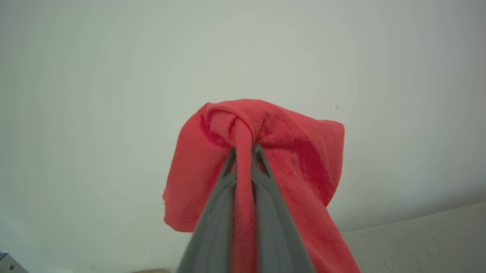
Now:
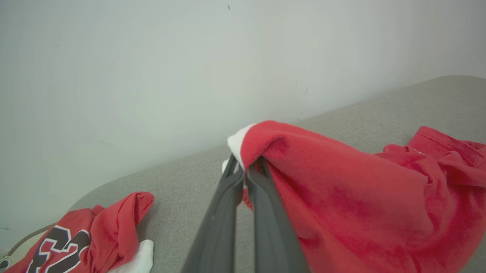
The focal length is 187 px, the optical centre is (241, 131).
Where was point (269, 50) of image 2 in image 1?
[379, 145]
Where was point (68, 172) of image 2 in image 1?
[150, 230]
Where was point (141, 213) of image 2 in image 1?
out of view
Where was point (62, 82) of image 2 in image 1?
[171, 154]
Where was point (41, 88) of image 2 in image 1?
[152, 156]
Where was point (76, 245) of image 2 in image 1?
out of view
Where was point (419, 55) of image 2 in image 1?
out of view
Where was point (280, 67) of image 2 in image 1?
[388, 163]
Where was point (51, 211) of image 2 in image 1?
[123, 260]
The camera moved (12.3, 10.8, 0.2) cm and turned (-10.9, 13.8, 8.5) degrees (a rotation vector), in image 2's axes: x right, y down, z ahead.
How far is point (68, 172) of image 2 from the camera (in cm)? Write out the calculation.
Same point in image 1: (150, 230)
Lens distortion: too large to triangulate
Depth ≈ 46.6 cm
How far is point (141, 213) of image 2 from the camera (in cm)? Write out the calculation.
Same point in image 1: out of view, so can't triangulate
Depth ≈ 23.5 cm
